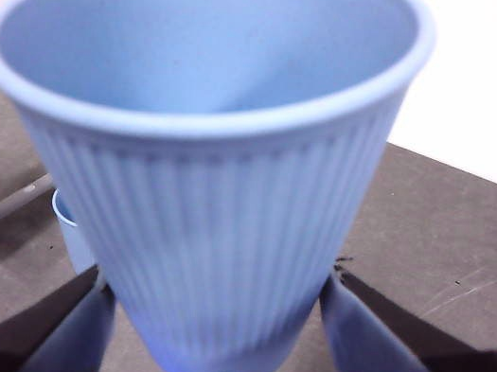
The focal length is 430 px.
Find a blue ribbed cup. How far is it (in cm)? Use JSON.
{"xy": [208, 105], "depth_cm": 11.9}
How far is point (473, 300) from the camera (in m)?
0.555
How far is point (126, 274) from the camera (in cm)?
8.3
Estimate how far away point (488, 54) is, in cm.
65.0
